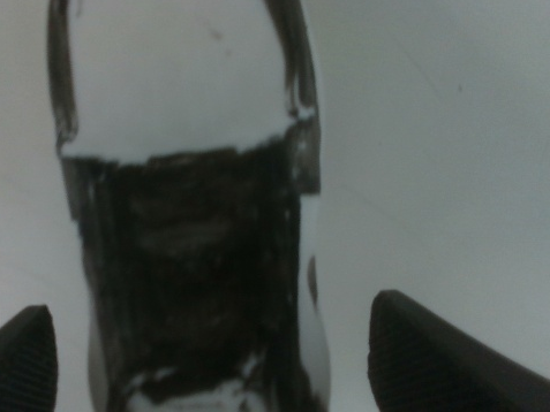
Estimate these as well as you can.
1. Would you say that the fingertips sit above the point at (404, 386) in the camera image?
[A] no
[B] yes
B
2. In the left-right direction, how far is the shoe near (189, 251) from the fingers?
left by 7 mm
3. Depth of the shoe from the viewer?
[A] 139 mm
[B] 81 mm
B
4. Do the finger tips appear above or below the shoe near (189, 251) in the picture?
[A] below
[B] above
A
